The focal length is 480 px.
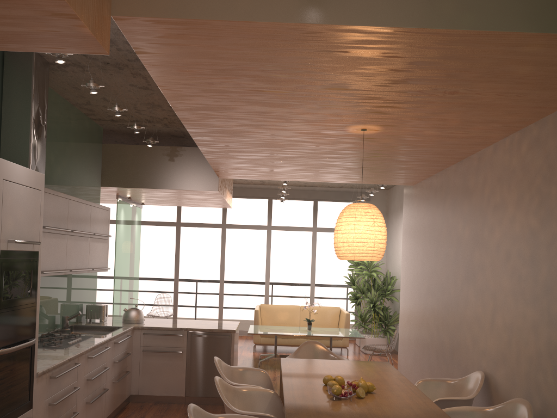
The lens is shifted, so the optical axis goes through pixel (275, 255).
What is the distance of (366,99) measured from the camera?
3.09 m

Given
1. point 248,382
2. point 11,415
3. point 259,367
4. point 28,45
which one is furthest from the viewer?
point 259,367

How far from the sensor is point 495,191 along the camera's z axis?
157 inches

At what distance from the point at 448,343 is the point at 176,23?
405 centimetres

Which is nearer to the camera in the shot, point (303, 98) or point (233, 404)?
point (303, 98)

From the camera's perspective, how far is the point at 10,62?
3958mm

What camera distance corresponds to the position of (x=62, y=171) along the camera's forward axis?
521cm

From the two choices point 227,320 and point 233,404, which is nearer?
point 233,404

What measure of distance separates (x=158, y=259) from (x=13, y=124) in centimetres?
693

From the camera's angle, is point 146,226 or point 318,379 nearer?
point 318,379

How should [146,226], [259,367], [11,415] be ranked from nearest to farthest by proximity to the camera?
[11,415] → [259,367] → [146,226]

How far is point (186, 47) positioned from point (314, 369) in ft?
9.12

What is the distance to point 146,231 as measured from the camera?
1077 centimetres

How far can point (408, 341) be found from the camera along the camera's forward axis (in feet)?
20.8

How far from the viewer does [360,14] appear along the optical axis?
83.6 inches

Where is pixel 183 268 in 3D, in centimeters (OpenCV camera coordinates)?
(-205, 29, 1077)

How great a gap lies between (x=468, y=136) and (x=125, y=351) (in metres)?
4.11

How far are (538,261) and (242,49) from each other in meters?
2.43

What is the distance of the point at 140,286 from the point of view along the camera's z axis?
35.3ft

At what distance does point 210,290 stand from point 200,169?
4.82 meters

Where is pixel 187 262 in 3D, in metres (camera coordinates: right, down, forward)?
(-1.95, 0.14, 10.77)

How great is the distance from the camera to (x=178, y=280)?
10.8m

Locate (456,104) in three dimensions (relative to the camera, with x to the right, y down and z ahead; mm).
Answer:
(1176, -979, 3116)
